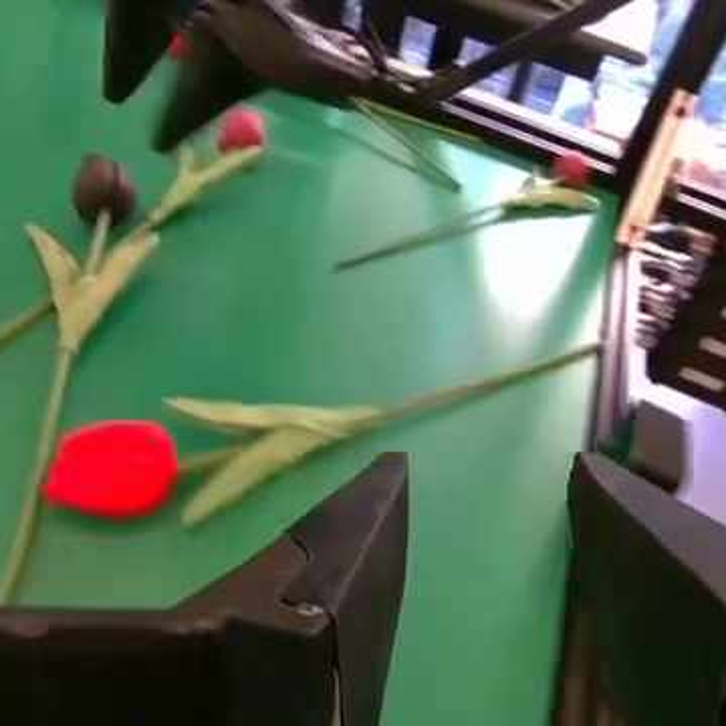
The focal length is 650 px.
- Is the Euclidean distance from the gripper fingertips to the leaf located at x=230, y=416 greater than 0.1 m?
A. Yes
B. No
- A. Yes
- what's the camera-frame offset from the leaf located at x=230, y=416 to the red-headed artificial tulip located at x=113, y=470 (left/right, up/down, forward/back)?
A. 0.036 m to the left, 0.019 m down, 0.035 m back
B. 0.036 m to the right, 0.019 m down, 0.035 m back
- A. 0.036 m to the left, 0.019 m down, 0.035 m back
